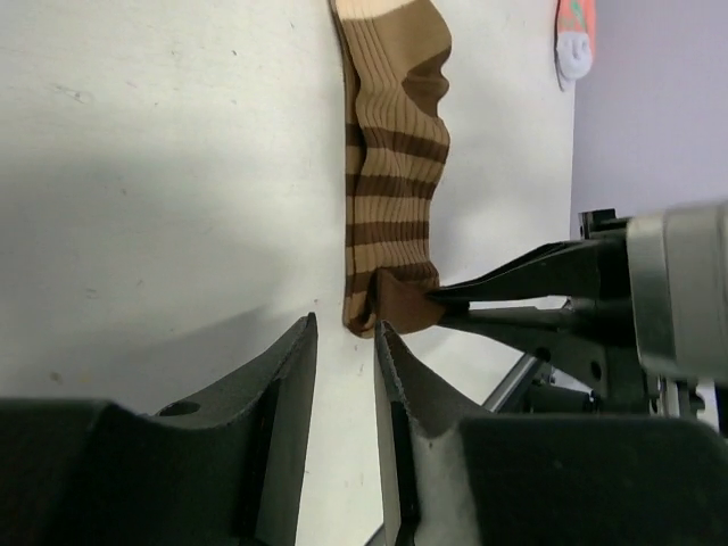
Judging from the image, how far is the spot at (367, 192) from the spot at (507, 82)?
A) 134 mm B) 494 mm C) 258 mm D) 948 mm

C

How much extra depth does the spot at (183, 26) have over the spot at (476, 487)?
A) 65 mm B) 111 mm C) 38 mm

B

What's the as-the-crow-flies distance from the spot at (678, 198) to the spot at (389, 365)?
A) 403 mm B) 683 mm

B

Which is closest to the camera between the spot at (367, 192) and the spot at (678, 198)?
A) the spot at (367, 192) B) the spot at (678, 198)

A

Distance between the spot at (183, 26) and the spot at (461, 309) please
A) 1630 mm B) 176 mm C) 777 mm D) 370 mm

B

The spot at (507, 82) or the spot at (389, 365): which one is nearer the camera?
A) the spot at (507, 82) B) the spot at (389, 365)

B

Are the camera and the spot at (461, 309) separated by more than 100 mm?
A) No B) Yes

B

